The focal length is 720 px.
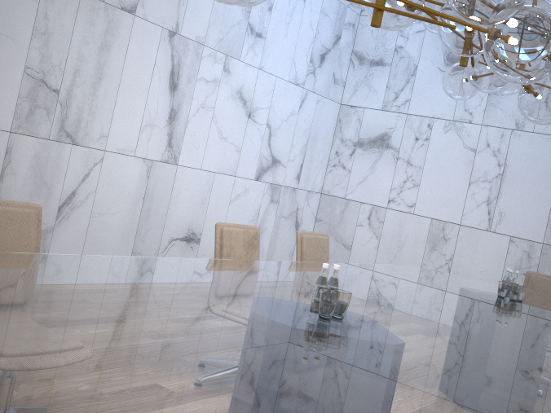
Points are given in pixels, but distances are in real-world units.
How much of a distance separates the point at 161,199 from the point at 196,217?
2.05 feet

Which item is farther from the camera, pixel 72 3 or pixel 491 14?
pixel 72 3

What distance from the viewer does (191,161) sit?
7.53m

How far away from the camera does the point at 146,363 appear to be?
6.07 feet

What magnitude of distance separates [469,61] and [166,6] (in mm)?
3456

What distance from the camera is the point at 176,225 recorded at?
754cm

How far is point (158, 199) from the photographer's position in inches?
285

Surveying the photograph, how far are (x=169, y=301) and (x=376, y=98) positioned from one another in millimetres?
7307

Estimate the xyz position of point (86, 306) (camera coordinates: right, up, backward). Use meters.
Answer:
(-0.59, -0.32, -2.31)

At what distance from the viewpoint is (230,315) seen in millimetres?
2646

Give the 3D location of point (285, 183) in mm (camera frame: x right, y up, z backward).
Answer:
(130, 289, -9088)

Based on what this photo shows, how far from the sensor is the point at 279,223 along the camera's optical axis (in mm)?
9153

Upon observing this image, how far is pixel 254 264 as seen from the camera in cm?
422

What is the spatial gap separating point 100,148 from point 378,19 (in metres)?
4.11

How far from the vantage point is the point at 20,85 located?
568cm

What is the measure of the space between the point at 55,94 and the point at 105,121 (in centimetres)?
61

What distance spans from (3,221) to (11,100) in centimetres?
267

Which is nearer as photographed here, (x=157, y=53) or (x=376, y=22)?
(x=376, y=22)

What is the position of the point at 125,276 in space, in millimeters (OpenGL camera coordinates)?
(-609, -283, -2964)

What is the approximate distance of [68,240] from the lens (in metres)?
6.41

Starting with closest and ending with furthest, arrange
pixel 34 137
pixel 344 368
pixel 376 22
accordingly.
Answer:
pixel 344 368, pixel 376 22, pixel 34 137

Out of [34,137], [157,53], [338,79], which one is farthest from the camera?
[338,79]

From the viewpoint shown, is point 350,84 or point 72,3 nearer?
point 72,3
